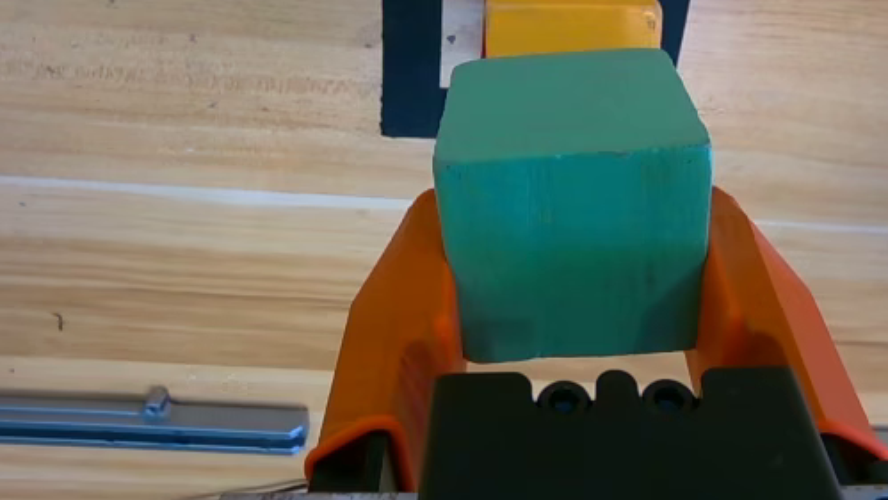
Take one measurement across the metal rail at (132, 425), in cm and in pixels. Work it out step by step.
Physical size ~ 2.1 cm
Edges: (132, 446), (134, 397)
Size in the image = sqrt((134 - 132)**2 + (446 - 397)**2) = 49 px
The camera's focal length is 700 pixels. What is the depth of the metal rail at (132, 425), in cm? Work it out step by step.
Depth = focal length * physical size / size in the image = 700 * 2.1 / 49 = 30.0 cm
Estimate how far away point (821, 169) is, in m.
0.266
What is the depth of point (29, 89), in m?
0.243
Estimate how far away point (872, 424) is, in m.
0.339
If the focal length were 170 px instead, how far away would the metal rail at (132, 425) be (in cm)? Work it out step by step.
Depth = focal length * physical size / size in the image = 170 * 2.1 / 49 = 7.3 cm
